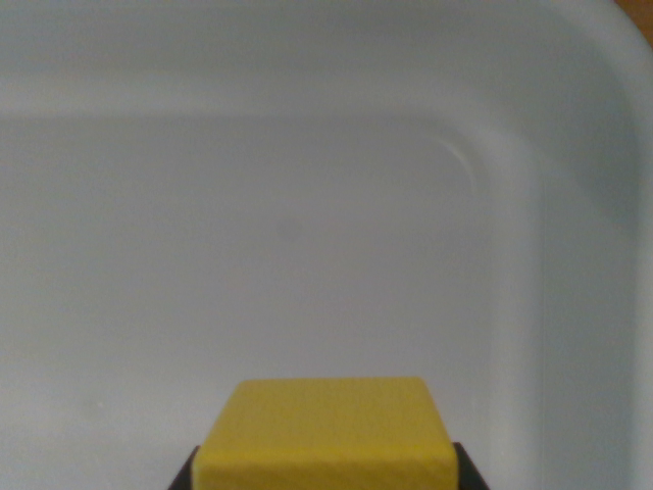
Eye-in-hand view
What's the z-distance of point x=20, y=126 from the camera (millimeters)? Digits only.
373
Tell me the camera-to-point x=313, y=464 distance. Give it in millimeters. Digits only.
103
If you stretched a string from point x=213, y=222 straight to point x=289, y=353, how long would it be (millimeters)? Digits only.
92
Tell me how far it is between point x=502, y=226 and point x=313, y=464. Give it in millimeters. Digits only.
290
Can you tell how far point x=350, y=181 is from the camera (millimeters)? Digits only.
370
